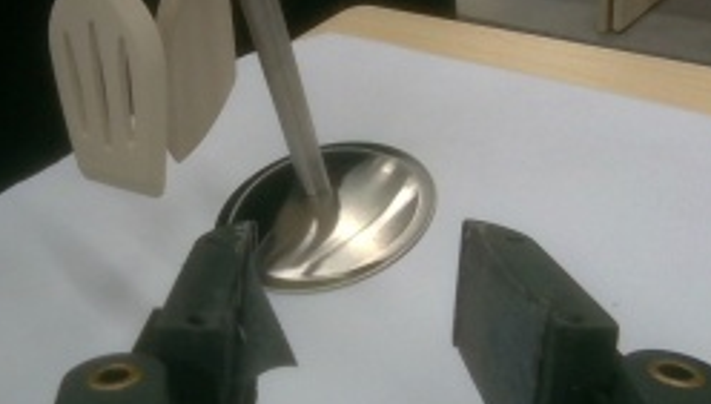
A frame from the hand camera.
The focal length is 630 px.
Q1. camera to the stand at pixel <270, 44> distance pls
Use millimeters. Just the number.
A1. 335

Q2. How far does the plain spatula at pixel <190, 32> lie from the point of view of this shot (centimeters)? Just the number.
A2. 33.9

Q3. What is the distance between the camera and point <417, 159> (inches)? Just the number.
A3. 16.9

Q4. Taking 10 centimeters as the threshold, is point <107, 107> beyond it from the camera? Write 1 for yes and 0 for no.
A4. 1

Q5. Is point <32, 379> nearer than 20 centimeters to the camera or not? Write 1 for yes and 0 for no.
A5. 0

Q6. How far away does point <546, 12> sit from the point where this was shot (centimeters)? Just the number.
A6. 203.1

